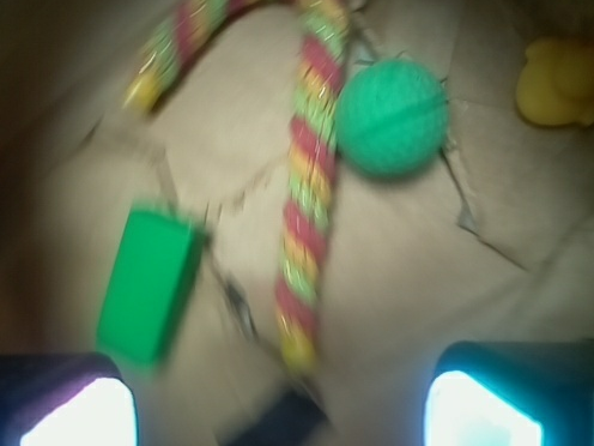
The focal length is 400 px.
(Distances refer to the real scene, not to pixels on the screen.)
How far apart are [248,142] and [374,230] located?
63 millimetres

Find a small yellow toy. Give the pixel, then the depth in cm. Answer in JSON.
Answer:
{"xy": [561, 79], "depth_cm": 14.2}

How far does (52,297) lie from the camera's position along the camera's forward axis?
174 mm

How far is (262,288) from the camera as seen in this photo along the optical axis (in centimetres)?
16.6

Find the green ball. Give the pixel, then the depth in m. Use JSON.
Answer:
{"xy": [391, 119], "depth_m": 0.130}

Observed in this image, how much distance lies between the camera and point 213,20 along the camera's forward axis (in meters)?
0.162

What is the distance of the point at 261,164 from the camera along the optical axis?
0.543 ft

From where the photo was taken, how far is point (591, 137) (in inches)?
5.87

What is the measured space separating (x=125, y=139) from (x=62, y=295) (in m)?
0.078

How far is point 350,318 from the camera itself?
0.163 m

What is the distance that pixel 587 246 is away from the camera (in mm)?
154

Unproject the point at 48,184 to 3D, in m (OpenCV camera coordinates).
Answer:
(-0.114, -0.018, 0.172)

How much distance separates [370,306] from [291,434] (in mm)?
66

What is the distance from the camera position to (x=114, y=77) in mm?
166

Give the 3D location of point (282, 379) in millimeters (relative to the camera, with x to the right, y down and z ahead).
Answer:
(-6, 67, 166)

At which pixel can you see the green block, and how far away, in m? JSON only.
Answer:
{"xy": [149, 287], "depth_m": 0.160}

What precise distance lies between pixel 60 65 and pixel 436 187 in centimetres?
16.7
